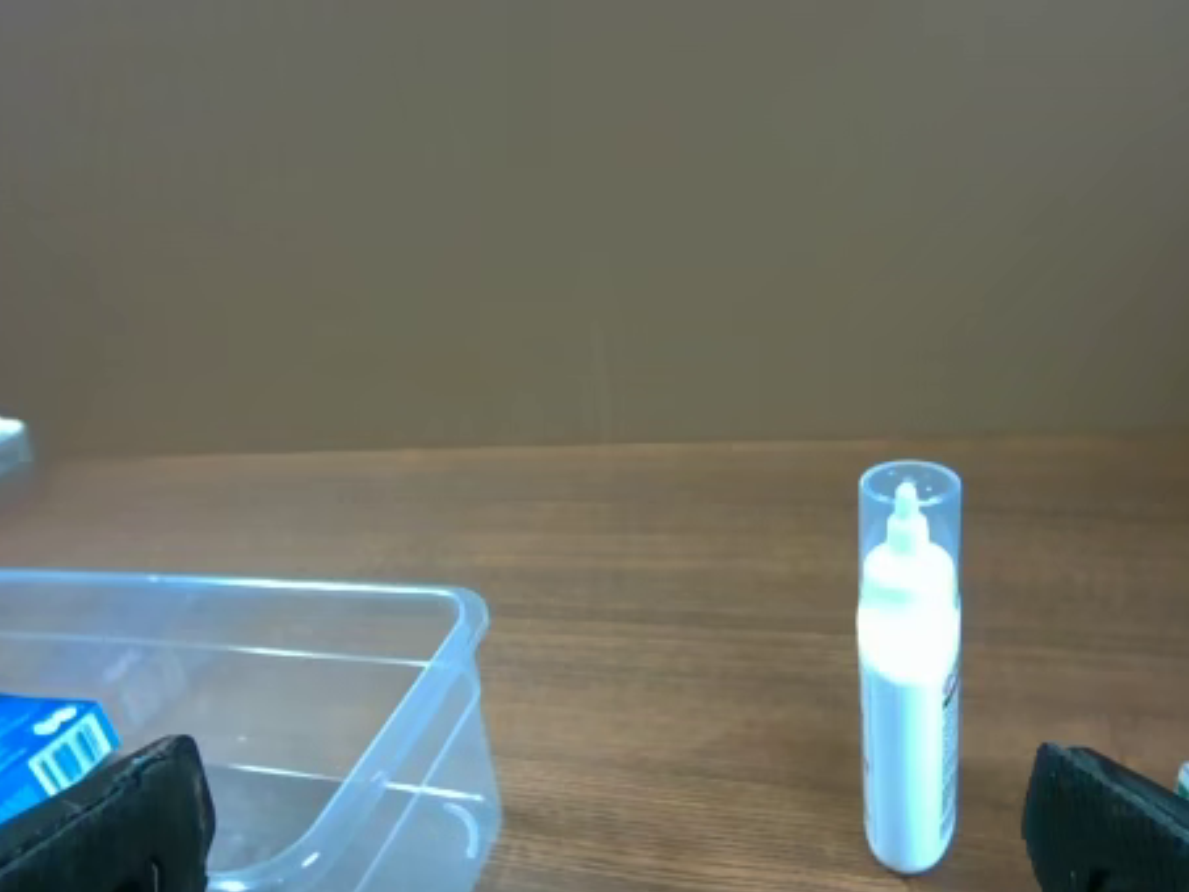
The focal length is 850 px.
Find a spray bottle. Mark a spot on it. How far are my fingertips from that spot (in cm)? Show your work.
Where the fingertips would meet: pixel (638, 781), depth ~ 9.5 cm
Spray bottle: pixel (906, 489), depth ~ 24.9 cm
Ahead = object depth - fingertip depth = 24.9 - 9.5 = 15.4 cm
Right of the fingertips ~ 7.8 cm
Down from the fingertips ~ -2.9 cm
Straight-line distance = sqrt(ahead**2 + right**2 + down**2) = sqrt(15.4**2 + 7.8**2 + (-2.9)**2) = 17.5 cm
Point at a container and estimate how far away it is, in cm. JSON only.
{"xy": [313, 678], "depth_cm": 34.7}
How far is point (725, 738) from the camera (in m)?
0.366
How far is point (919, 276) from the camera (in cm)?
56.4
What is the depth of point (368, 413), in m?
0.719
